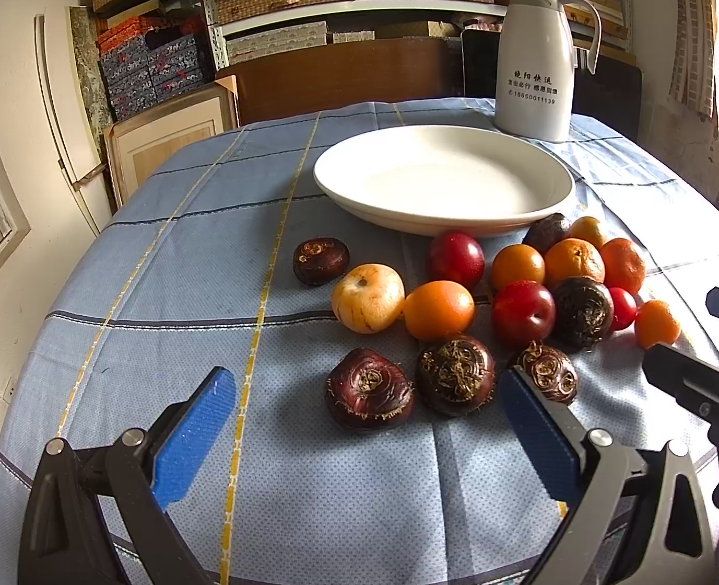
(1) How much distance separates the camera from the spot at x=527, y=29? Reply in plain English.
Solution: 0.316 m, roughly.
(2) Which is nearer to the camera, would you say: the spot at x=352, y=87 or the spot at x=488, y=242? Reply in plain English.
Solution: The spot at x=488, y=242.
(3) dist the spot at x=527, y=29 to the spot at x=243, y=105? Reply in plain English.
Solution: Roughly 1.060 m in a straight line.
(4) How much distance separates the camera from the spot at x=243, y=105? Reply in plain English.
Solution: The camera is 1.032 m from the spot at x=243, y=105.
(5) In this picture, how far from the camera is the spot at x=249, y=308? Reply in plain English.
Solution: Estimated at 0.222 m.
